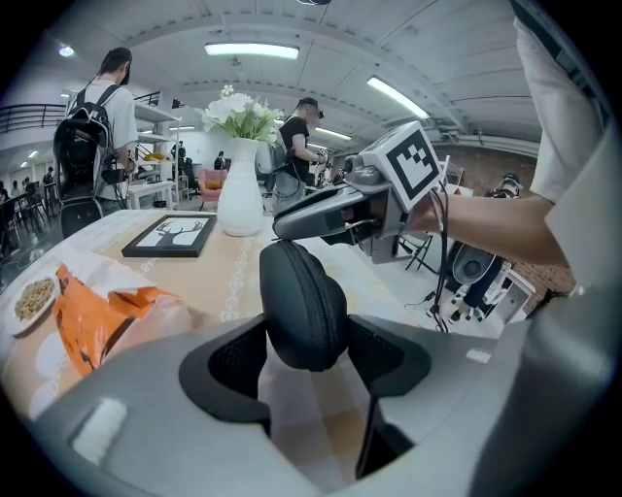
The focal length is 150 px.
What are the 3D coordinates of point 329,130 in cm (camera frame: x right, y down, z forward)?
(77.2, -382.8, 409.8)

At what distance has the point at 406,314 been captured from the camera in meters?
0.188

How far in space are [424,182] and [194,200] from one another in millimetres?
4486

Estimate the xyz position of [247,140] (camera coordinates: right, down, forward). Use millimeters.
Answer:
(-113, -203, 235)

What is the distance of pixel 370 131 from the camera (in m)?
3.386

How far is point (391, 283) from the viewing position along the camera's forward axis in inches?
67.84

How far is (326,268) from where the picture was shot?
0.875 feet

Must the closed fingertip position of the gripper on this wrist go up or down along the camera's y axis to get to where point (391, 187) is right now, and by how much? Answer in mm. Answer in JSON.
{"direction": "up", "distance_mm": 107}

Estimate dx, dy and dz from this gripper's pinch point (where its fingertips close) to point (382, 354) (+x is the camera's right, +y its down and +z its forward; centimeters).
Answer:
(3.7, 1.1, -4.1)

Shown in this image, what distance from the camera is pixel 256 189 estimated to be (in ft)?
0.986

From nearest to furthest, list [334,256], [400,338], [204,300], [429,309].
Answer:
[400,338], [204,300], [334,256], [429,309]

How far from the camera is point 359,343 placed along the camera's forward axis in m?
0.089

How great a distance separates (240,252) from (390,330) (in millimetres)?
257

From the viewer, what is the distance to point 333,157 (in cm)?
462.7

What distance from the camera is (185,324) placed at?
0.326ft

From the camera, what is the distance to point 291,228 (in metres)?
0.156

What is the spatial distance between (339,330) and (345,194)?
0.427ft

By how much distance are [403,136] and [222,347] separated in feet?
0.672

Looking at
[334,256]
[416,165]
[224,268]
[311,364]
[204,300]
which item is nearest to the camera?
[311,364]

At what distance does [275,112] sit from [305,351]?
16.02 inches

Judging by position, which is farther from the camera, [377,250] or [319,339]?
[377,250]

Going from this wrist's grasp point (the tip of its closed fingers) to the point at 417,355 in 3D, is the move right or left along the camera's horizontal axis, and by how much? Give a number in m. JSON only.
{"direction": "right", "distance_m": 0.044}

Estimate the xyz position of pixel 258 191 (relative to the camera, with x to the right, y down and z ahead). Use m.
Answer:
(-0.109, -0.122, 0.309)

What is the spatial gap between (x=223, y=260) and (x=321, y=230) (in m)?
0.179

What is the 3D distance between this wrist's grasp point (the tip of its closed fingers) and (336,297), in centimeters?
2.3

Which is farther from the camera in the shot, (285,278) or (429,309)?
(429,309)

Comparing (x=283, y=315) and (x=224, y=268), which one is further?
(x=224, y=268)
